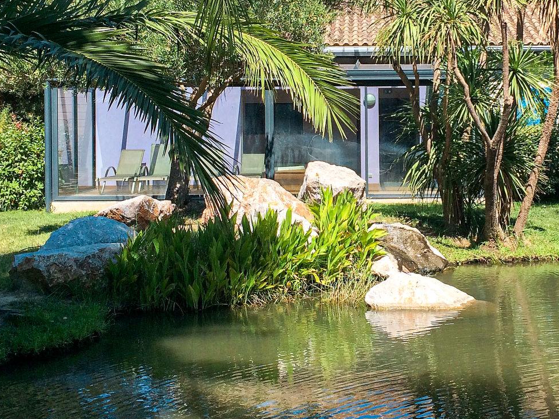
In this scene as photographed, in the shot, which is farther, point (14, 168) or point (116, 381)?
point (14, 168)

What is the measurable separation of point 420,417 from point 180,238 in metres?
4.72

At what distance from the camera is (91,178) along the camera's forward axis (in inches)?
735

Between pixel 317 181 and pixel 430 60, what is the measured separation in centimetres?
252

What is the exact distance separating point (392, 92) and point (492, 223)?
5779 millimetres

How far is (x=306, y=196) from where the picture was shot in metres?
13.8

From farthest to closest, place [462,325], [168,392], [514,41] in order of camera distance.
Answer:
1. [514,41]
2. [462,325]
3. [168,392]

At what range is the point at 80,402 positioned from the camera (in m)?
7.21

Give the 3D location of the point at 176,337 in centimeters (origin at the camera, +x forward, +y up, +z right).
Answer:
(917, -120, -96)

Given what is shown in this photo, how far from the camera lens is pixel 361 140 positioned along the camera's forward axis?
18.2 meters

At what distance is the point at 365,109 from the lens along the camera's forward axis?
59.4 ft

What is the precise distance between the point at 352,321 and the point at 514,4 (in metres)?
4.63

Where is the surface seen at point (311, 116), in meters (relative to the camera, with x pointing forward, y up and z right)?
(8.14, 0.81, 0.28)

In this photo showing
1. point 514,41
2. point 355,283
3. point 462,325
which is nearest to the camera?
point 462,325

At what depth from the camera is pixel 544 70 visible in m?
13.1

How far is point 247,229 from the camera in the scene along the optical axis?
10.4 m

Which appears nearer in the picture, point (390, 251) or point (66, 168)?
point (390, 251)

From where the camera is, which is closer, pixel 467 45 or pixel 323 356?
pixel 323 356

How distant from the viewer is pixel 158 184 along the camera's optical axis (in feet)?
61.1

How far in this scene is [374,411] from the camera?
21.9 ft

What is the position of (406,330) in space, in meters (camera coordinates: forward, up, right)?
(9.05, -1.16, 1.23)

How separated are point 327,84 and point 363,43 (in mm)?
10687

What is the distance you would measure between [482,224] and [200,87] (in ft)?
15.4
